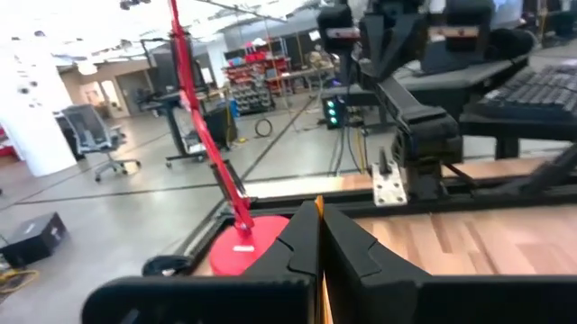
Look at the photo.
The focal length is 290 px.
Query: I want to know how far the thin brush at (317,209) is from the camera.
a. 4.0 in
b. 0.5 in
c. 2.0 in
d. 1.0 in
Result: a.
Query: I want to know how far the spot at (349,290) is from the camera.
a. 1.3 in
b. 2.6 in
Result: b.
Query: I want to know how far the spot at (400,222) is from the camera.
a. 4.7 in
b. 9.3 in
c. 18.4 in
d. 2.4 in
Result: c.
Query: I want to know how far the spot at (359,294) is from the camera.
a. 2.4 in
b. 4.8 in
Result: a.
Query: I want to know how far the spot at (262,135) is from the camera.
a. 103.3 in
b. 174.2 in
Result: b.
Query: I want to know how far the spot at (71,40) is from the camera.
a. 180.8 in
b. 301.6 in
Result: a.
